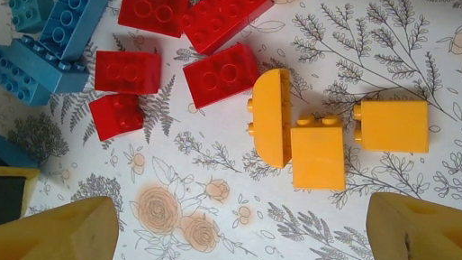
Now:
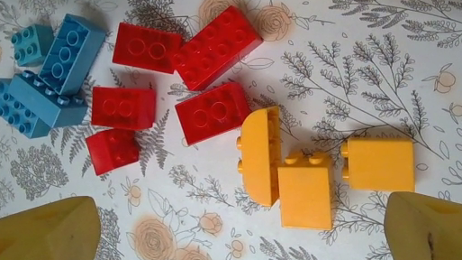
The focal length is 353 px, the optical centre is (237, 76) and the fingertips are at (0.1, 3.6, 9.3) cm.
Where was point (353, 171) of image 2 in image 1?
[366, 134]
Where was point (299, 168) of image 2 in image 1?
[312, 129]
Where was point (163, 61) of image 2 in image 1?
[170, 25]
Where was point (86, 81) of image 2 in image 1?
[88, 48]
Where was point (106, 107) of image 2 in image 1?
[110, 72]
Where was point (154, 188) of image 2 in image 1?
[159, 155]
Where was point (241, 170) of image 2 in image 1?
[252, 132]
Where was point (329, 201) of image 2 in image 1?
[342, 162]
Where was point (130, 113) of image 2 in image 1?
[135, 77]
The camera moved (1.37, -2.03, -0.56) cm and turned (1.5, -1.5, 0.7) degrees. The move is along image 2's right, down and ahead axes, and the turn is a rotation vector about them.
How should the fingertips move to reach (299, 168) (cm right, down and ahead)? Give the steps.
Same point in image 1: (312, 129)
Lens distortion: small
Without the rotation = (312, 129) rotated by (-1.5, 1.5, -0.7) degrees = (323, 138)
Parallax in y = 138 - 168 = -30 px
Pixels from centre = 138 - 76 = 62 px
Depth = (focal length × move down - pixels from centre × move ahead) / parallax = (353 × (-2.03) - 62 × (-0.56)) / (-30) = (-716.59 - (-34.72)) / (-30) = -681.87 / (-30) = 22.7 cm
Right of the camera = (x - centre x) × depth / focal length = (299 - 237) × 22.7 / 353 = 4.0 cm
Down from the camera = (y - centre y) × depth / focal length = (168 - 76) × 22.7 / 353 = 5.9 cm
Offset = (right, down, depth) - fingertips = (4.0, 5.9, 22.7) - (0.1, 3.6, 9.3) = (3.9, 2.3, 13.4) cm
Would the fingertips close on that exact spot? no
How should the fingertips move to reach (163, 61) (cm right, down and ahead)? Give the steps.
Same point in image 1: (170, 25)
Lens distortion: small
Without the rotation = (170, 25) rotated by (-1.5, 1.5, -0.7) degrees = (179, 35)
Parallax in y = 35 - 61 = -26 px
Pixels from centre = 35 - 76 = -41 px
Depth = (focal length × move down - pixels from centre × move ahead) / parallax = (353 × (-2.03) - (-41) × (-0.56)) / (-26) = (-716.59 - 22.96) / (-26) = -739.55 / (-26) = 28.4 cm
Right of the camera = (x - centre x) × depth / focal length = (163 - 237) × 28.4 / 353 = -6.0 cm
Down from the camera = (y - centre y) × depth / focal length = (61 - 76) × 28.4 / 353 = -1.2 cm
Offset = (right, down, depth) - fingertips = (-6.0, -1.2, 28.4) - (0.1, 3.6, 9.3) = (-6.1, -4.8, 19.1) cm
Would the fingertips close on that exact spot? no
